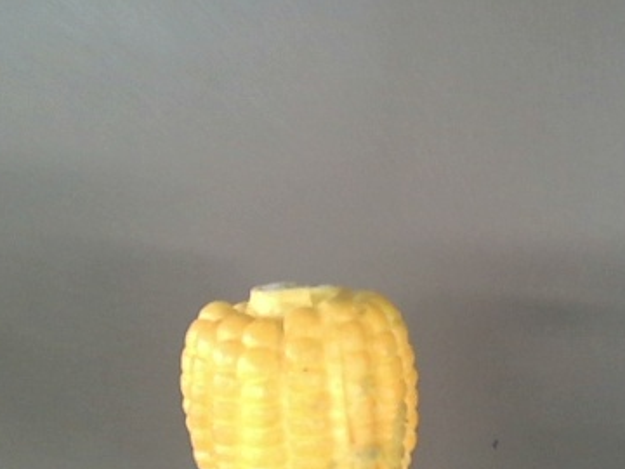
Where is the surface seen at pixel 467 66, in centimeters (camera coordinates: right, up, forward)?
(5.9, 6.3, 25.8)

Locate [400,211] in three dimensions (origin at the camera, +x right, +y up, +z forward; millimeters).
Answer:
(35, 9, 270)

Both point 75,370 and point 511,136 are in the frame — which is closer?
point 511,136

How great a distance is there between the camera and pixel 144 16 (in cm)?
27.4

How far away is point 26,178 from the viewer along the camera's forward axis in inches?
11.50

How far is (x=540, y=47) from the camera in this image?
0.253 meters

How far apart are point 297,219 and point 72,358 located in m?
0.121

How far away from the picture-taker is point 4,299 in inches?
11.91

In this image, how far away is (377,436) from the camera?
13.0 centimetres

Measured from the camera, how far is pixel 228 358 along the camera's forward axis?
0.130 metres

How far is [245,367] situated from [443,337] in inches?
6.39

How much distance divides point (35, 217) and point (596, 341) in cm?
24.0

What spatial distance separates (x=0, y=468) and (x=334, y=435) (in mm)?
253

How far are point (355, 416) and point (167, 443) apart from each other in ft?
0.650

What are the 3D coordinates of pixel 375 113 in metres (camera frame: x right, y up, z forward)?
(0.025, 0.046, 0.266)

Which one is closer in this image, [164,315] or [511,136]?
[511,136]

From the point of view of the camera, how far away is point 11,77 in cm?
28.6

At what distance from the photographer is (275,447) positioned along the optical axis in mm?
127

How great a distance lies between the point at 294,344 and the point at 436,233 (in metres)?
0.151

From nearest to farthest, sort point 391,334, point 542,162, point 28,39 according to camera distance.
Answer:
point 391,334 < point 542,162 < point 28,39

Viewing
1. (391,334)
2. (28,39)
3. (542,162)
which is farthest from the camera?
(28,39)

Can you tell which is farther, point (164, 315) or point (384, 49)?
point (164, 315)

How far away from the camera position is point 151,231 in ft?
0.942
